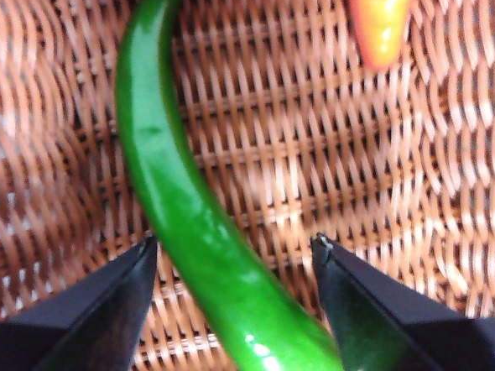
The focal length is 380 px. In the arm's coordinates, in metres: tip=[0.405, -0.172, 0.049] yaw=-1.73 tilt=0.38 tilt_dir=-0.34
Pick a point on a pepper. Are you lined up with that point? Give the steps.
Pepper: at (264, 329)
Going straight down, the gripper lands at: (239, 261)
Offset right in the picture ≈ 0.007 m
Offset up in the picture ≈ -0.019 m
Picture right, in the arm's axes = (cos(yaw), sin(yaw)) = (cos(-1.73), sin(-1.73)) = (-0.159, -0.987)
Picture up, in the arm's axes = (-sin(yaw), cos(yaw)) = (0.987, -0.159)
Move = offset right × picture right + offset up × picture up = 0.007 × (-0.159, -0.987) + (-0.019) × (0.987, -0.159) = (-0.020, -0.004) m
Goal = tip + move = (0.405, -0.172) + (-0.020, -0.004) = (0.385, -0.176) m
Distance to move = √((-0.020)² + (-0.004)²) = 0.02040 m
Lined up (within 0.02 m)? 0.02040 ≥ 0.02, so no
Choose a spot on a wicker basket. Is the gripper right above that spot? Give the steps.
Wicker basket: at (310, 143)
Going straight down, the gripper lands at: (239, 261)
Offset right in the picture ≈ 0.030 m
Offset up in the picture ≈ 0.040 m
Picture right, in the arm's axes = (cos(yaw), sin(yaw)) = (cos(-1.73), sin(-1.73)) = (-0.159, -0.987)
Picture up, in the arm's axes = (-sin(yaw), cos(yaw)) = (0.987, -0.159)
Move = offset right × picture right + offset up × picture up = 0.030 × (-0.159, -0.987) + 0.040 × (0.987, -0.159) = (0.035, -0.036) m
Goal = tip + move = (0.405, -0.172) + (0.035, -0.036) = (0.440, -0.208) m
Distance to move = √(0.035² + (-0.036)²) = 0.050 m
Lined up (within 0.02 m)? 0.050 ≥ 0.02, so no
